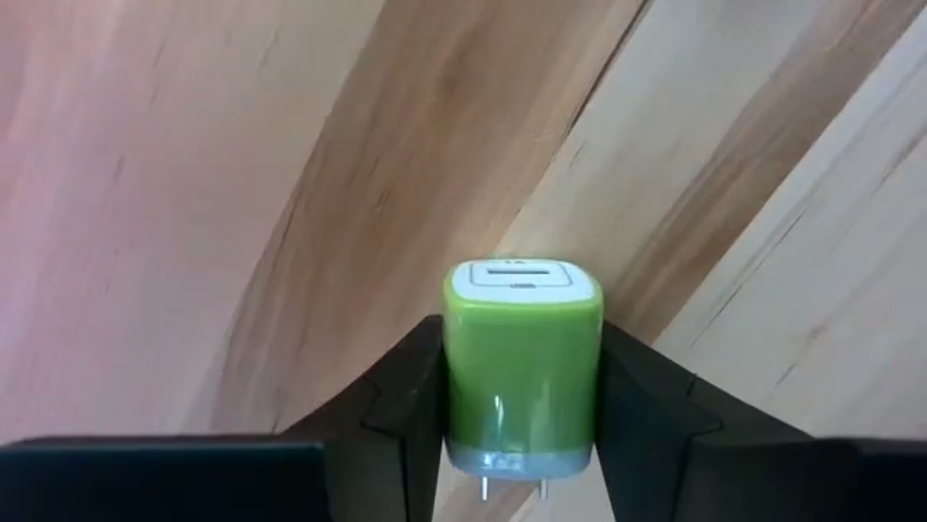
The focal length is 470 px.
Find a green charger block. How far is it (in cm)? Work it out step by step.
Pixel: (523, 369)
Edge pixels: (523, 258), (523, 480)
Size in pixels = 480 − 258 = 222 px
Actual size ≈ 4.1 cm
Depth = focal length × actual size ÷ size in pixels = 470 × 4.1 ÷ 222 = 8.7 cm
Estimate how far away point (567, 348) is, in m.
0.081
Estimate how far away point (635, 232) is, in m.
0.092
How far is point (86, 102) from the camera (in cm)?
8.6
